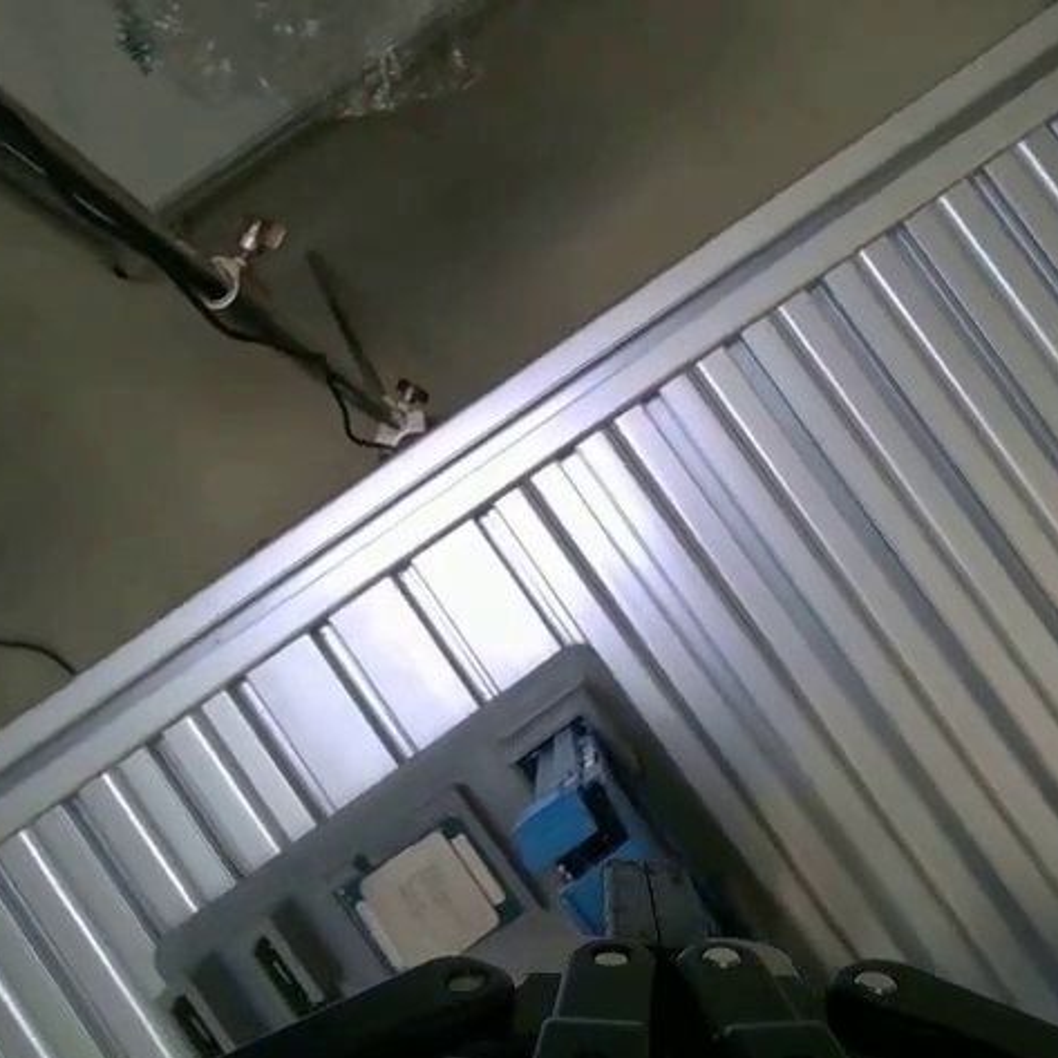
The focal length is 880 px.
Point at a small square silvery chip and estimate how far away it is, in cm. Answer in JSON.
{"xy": [432, 900], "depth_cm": 31.8}
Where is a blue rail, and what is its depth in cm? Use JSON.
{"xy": [558, 828], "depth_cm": 18.2}
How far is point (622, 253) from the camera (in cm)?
121.6
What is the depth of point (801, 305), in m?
0.351
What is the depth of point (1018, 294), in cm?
35.1
